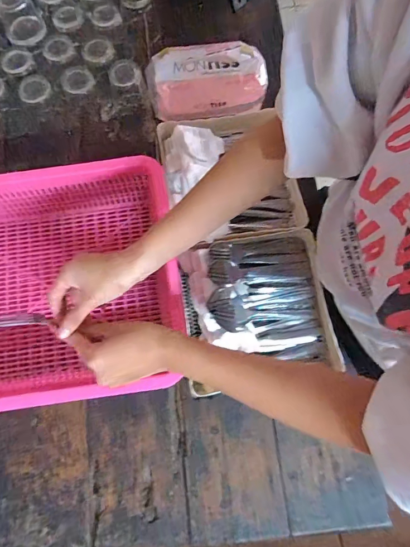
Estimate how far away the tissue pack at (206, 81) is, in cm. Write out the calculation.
Endpoints: (147, 87), (267, 75)
Real size ~ 20.8 cm
Size in pixels = sqrt((267 - 147)**2 + (87 - 75)**2) = 121 px
Focal length ~ 370 px
Distance = focal length * real size / size in pixels = 370 * 20.8 / 121 = 63.6 cm
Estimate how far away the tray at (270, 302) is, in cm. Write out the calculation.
Endpoints: (180, 257), (343, 369)
Real size ~ 28.7 cm
Size in pixels = sqrt((343 - 180)**2 + (369 - 257)**2) = 198 px
Distance = focal length * real size / size in pixels = 370 * 28.7 / 198 = 53.6 cm
